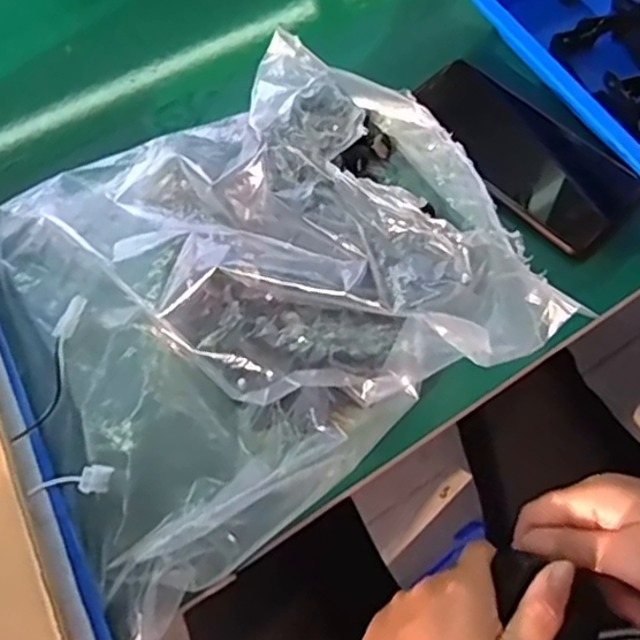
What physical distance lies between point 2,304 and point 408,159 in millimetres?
268

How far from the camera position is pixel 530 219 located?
0.45m

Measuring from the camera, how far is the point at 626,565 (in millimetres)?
388

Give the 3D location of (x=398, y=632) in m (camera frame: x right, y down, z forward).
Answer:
(0.040, 0.150, 0.377)

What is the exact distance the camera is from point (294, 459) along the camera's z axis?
38.6 cm

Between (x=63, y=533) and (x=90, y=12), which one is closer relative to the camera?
(x=63, y=533)

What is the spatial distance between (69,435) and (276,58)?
24.8 cm

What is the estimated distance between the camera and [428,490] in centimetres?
121.8

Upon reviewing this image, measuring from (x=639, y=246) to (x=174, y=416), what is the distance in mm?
304

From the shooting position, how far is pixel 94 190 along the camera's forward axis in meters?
0.46

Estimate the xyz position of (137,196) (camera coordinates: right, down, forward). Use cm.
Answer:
(-11.3, -7.9, 45.5)

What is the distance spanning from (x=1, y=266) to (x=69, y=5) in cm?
52.4

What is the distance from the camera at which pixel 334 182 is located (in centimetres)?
37.8

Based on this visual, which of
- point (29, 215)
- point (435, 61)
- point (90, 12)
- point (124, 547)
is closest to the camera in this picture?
point (124, 547)

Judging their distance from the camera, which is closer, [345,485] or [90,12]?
[345,485]

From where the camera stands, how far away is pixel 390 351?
0.38m

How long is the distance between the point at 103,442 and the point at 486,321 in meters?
0.21

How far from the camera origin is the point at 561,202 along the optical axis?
1.637 feet

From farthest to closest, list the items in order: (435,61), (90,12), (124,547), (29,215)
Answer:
1. (90,12)
2. (435,61)
3. (29,215)
4. (124,547)

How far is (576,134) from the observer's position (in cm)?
47.1

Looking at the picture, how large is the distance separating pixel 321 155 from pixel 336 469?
16.6cm

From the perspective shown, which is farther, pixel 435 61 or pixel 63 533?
pixel 435 61

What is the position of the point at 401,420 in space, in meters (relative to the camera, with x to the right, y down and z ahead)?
(0.045, 0.053, 0.408)
